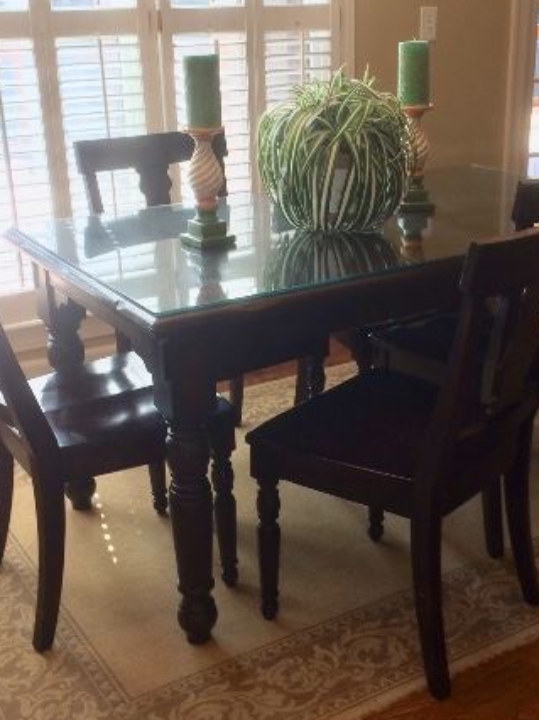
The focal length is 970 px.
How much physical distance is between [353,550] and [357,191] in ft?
2.86

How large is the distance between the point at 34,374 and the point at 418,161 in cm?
160

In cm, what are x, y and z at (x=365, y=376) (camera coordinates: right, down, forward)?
(22, 4, 217)

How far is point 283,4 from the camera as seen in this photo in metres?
3.43

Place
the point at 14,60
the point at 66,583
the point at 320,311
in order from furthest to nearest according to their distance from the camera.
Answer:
the point at 14,60, the point at 66,583, the point at 320,311

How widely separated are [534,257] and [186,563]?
903 millimetres

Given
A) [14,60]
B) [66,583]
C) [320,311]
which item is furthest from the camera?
[14,60]

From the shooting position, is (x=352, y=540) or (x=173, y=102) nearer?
(x=352, y=540)

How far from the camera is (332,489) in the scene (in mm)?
1892

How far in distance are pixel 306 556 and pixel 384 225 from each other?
0.81 metres

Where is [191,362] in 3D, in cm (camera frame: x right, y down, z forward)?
(-14, 0, 174)

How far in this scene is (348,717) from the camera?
180 centimetres

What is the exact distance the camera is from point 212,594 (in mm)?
2175

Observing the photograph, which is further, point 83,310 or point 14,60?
point 14,60

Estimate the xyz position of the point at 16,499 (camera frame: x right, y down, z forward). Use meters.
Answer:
(-0.68, 0.37, 2.64)

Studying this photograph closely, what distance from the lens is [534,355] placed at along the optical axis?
1.88m

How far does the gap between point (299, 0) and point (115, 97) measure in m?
0.78

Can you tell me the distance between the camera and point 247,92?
346 centimetres

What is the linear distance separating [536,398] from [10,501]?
1203 mm

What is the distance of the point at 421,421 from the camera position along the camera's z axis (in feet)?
6.43

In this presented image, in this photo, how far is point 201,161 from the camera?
207 centimetres

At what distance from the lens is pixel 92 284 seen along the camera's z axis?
1902 millimetres
